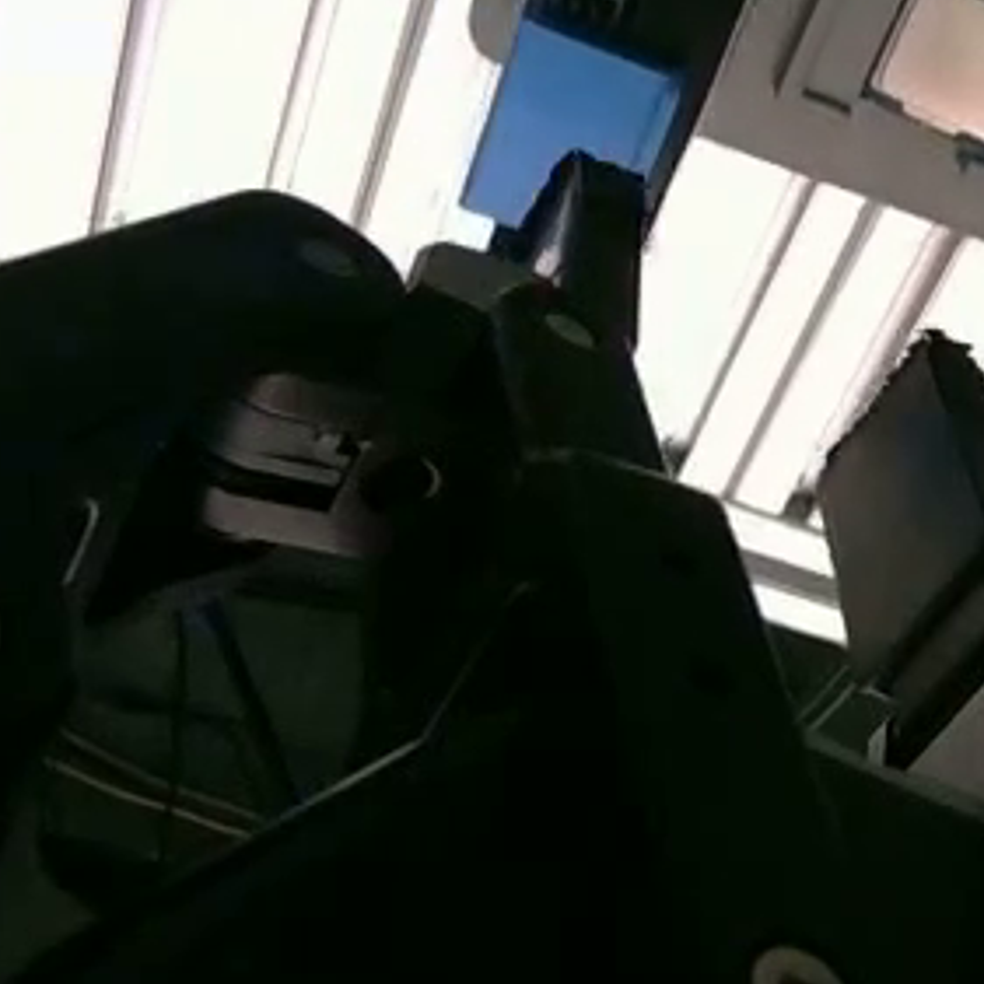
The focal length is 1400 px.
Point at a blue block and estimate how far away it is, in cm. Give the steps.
Position in the image: (576, 96)
Edge pixels: (490, 111), (644, 171)
Apparent size = √((644 - 490)² + (171 - 111)²) = 165 px
True size ≈ 2.0 cm
Distance from the camera = focal length · true size / apparent size = 1400 · 2.0 / 165 = 17.0 cm
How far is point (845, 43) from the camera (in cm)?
31.1
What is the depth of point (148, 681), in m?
1.471
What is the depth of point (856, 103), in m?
0.321
